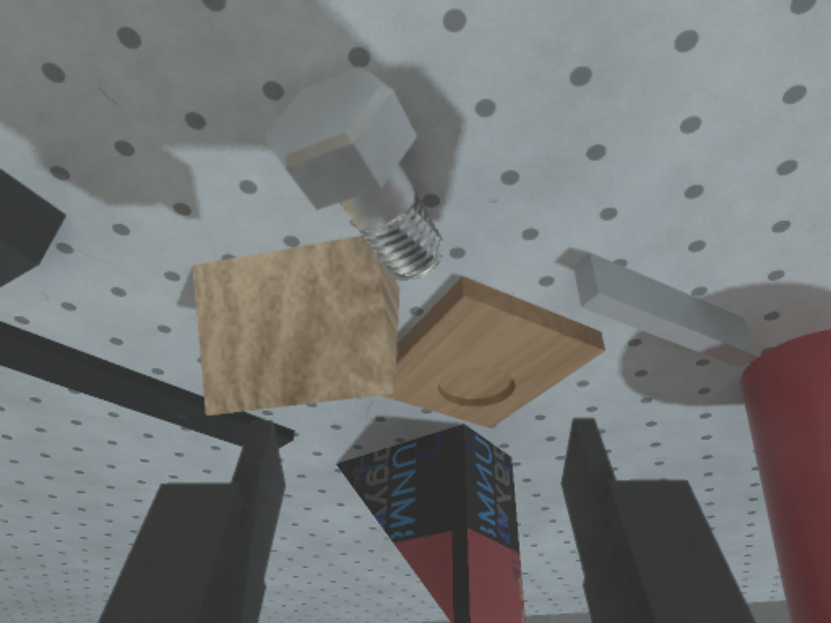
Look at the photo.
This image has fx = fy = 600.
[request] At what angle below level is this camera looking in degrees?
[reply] 38
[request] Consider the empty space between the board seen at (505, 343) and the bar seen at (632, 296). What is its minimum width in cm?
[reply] 2.4
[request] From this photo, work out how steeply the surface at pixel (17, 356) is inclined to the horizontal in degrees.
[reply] 0
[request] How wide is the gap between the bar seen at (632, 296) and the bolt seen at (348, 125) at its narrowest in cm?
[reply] 5.2
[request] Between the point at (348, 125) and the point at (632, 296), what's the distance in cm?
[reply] 11.6
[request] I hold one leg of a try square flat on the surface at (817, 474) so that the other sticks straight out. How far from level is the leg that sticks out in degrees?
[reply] 7
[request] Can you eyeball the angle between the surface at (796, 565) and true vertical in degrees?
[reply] 7
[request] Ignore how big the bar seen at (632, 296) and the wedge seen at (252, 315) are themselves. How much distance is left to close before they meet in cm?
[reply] 6.3
